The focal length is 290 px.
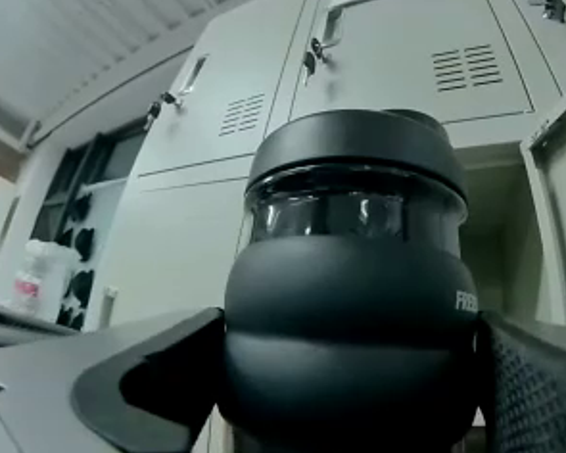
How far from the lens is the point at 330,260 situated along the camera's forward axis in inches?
3.22

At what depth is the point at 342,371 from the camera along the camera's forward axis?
0.08 m

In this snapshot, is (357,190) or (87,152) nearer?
(357,190)

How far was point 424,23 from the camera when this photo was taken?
277 millimetres

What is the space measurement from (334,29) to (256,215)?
38.9 cm

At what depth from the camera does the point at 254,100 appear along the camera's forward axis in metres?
0.39

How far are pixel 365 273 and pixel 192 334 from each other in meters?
0.06

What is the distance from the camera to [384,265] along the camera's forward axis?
7.9cm

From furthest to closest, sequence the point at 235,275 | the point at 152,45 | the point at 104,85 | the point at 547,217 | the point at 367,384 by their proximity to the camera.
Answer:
the point at 104,85 → the point at 152,45 → the point at 547,217 → the point at 235,275 → the point at 367,384

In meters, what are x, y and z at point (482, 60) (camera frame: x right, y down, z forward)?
(0.204, -0.169, 0.221)

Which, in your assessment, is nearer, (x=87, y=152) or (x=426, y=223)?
(x=426, y=223)

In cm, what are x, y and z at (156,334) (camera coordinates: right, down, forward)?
(-4.0, 3.5, 9.2)

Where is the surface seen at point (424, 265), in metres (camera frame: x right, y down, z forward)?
(0.042, 0.013, 0.081)

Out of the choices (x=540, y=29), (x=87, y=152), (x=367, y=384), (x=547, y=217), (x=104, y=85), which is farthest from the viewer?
(x=87, y=152)

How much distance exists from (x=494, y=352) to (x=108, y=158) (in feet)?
11.28

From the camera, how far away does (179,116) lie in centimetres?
48.8

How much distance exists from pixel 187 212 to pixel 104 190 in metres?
2.56

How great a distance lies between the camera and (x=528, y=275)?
0.28 meters

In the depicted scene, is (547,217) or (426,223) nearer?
(426,223)

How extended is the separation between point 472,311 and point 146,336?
10.8 centimetres

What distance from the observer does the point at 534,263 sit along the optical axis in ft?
0.81

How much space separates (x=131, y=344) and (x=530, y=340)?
0.11m

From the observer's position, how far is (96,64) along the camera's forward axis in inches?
92.56
